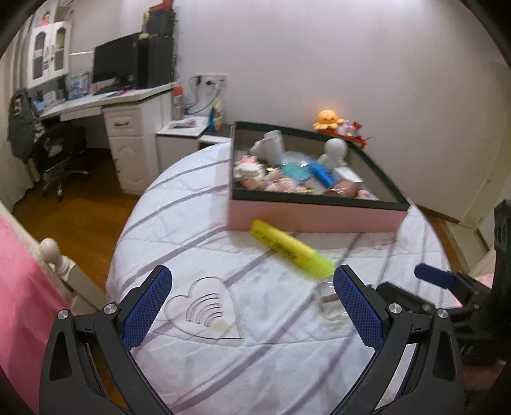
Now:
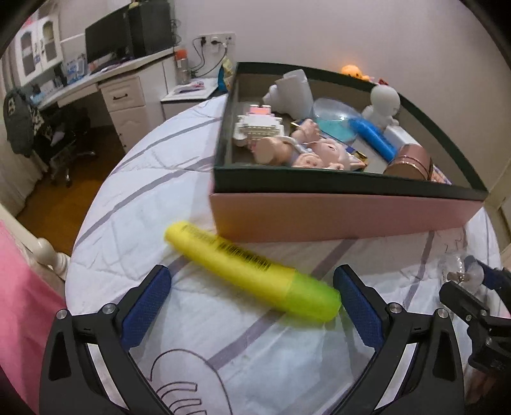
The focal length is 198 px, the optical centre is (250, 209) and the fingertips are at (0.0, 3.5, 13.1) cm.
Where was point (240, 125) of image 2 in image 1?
[236, 169]
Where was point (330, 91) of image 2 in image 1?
[297, 144]
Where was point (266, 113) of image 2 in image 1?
[252, 162]
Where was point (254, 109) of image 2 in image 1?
[245, 159]
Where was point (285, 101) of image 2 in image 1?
[264, 154]
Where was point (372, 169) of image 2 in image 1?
[315, 192]
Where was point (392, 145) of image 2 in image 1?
[335, 180]
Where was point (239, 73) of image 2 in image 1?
[236, 129]
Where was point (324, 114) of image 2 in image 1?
[290, 162]
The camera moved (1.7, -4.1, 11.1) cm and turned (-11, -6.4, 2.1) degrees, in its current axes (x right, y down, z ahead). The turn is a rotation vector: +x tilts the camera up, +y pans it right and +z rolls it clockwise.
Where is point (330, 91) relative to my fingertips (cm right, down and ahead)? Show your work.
In image 1: (297, 144)
Lens distortion: too large to triangulate
Depth by eye ≈ 23.6 cm
Right of the camera ≈ 11.7 cm
Down from the camera ≈ -17.6 cm
From the fingertips = (right, down, depth) − fingertips = (11.7, -17.6, 23.6) − (0.0, 3.5, 13.1) = (11.7, -21.1, 10.5) cm
Would closing now pinch that exact spot? no
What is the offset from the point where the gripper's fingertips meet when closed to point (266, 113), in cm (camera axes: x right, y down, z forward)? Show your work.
In image 1: (252, 162)
Lens distortion: small
With the camera's turn undone = (252, 162) rotated by (11, 6.4, -2.1) degrees = (273, 118)
Disparity in x = 273 − 266 = 7 px, too small to triangulate
Depth by eye ≈ 16.4 cm
Right of the camera ≈ 1.4 cm
Down from the camera ≈ -8.8 cm
From the fingertips = (right, down, depth) − fingertips = (1.4, -8.8, 16.4) − (0.0, 3.5, 13.1) = (1.4, -12.3, 3.3) cm
Would closing now pinch that exact spot? no
